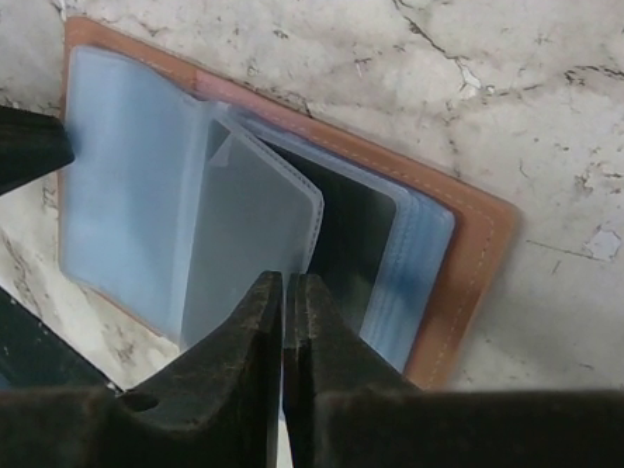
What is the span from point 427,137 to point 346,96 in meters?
0.025

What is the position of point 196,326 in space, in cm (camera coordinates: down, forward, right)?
(3.2, 21.5, -4.0)

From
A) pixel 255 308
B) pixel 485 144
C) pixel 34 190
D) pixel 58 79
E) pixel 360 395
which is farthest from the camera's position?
pixel 34 190

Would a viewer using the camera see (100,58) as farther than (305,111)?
Yes

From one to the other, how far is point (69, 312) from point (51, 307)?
0.012m

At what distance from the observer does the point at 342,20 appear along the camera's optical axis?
153 millimetres

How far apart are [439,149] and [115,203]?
4.68 inches

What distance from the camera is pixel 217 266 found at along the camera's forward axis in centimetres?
19.8

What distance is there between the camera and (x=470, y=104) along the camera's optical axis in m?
0.143

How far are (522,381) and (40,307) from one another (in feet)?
0.710

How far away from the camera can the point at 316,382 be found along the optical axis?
0.268ft

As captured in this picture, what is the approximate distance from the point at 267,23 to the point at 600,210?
97mm

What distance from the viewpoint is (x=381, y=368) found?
0.283 feet

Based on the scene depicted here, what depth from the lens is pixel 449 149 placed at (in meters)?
0.150

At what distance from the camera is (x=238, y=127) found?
0.579ft

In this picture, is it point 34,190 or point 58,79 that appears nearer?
point 58,79

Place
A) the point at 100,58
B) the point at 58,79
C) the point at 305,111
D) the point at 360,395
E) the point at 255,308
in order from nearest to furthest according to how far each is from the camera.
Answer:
the point at 360,395
the point at 255,308
the point at 305,111
the point at 100,58
the point at 58,79

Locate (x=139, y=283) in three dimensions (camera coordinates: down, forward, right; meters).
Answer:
(0.018, 0.224, -0.063)

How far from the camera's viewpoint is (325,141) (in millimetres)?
167

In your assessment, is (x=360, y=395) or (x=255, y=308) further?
(x=255, y=308)

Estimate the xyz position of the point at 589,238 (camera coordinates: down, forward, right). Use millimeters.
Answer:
(1, 139, 64)

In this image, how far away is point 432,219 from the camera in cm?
15.6
